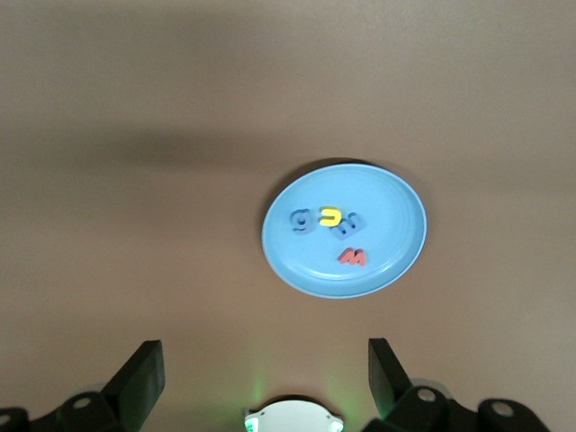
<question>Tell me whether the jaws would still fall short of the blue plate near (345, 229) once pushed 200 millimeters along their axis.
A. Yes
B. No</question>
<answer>A. Yes</answer>
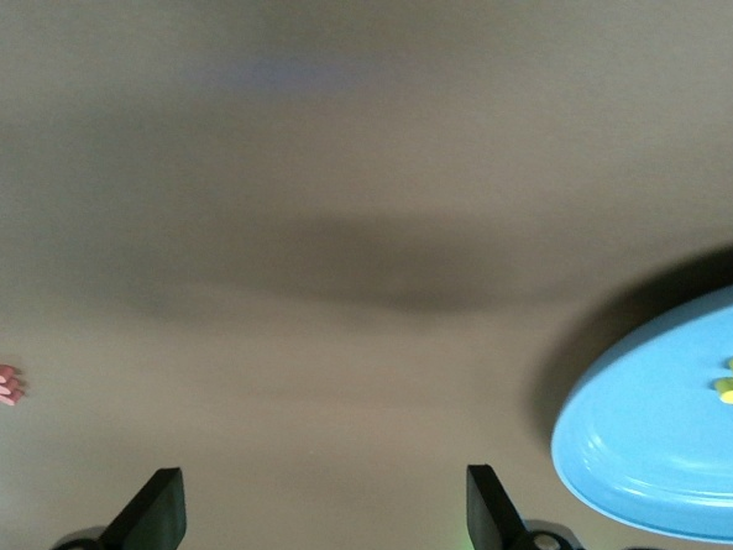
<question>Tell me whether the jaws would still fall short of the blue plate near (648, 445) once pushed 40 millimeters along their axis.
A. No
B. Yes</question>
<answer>B. Yes</answer>
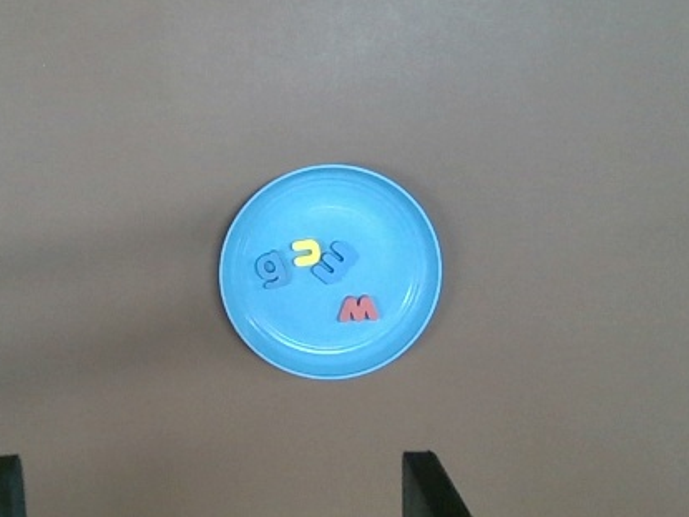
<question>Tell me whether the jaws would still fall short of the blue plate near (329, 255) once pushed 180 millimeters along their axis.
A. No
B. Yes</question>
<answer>B. Yes</answer>
